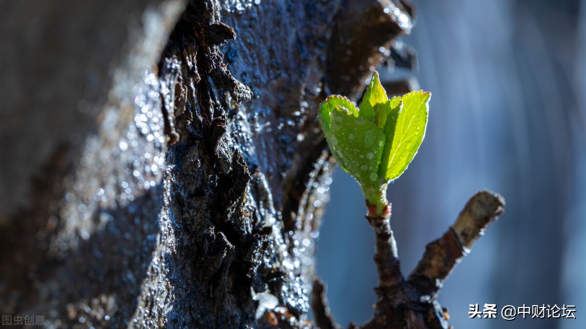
How far from the camera would you say the green leaf at pixel (405,133) is in centimetres? Just the number. -> 13.8
Say how much deeper the small twig at pixel (455,242) sits than the young sprout at pixel (375,136). Report lengths in centimetres. Just the number. -> 3.7
How far is pixel (59,220) from me, looking through this camera in centimetres? Just the number. -> 9.9
